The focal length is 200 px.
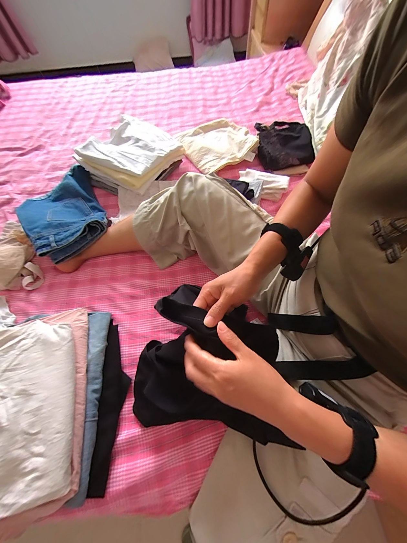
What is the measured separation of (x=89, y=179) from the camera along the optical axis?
721 millimetres

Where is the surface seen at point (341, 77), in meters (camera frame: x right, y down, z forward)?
(0.508, -0.711, 0.734)

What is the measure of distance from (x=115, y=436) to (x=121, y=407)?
4.9 centimetres

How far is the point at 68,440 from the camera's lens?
323 mm

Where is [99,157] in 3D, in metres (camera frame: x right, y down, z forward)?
(-0.337, -0.366, 0.644)

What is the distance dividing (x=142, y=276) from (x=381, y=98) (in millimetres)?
542

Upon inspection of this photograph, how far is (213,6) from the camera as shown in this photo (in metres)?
1.705

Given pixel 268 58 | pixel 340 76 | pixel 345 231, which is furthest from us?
pixel 268 58

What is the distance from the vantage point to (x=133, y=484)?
0.369 meters

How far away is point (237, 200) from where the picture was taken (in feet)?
1.591

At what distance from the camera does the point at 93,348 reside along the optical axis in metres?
0.436

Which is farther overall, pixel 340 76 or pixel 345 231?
pixel 340 76

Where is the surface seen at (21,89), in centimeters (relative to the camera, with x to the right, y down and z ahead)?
(-97.1, -97.3, 106.7)

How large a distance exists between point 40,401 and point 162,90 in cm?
134.0

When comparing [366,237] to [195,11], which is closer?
[366,237]

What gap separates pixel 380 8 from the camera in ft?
2.133

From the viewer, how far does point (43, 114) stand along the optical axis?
985mm

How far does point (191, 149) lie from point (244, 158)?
20.6 cm

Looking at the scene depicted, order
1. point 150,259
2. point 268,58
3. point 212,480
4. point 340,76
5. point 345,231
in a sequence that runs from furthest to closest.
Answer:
point 268,58, point 340,76, point 150,259, point 212,480, point 345,231

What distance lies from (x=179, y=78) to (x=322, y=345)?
54.62 inches

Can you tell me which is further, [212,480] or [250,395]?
[212,480]

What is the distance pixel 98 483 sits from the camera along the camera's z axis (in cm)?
35.6

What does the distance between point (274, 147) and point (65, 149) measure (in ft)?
2.784
